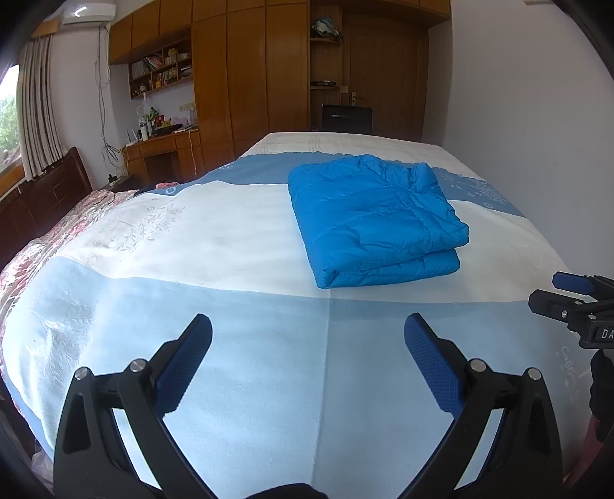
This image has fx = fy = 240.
The photo places pixel (x=421, y=66) at a depth of 185 cm.
Seen from the camera, pixel (x=415, y=343) lies at a depth of 9 cm.
The front-to-back separation from pixel (x=368, y=378) back to pixel (x=117, y=194) is 122 cm.
